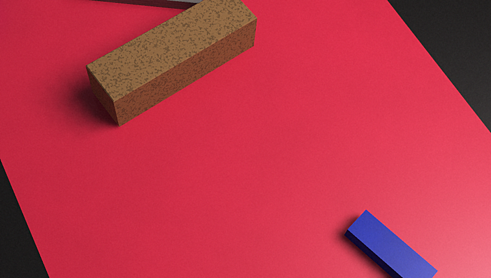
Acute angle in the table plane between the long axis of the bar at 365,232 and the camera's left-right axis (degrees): 43°
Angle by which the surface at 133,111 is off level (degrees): 90°
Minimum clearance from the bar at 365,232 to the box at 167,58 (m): 0.181 meters
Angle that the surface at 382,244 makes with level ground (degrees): 0°
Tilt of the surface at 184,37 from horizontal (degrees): 0°
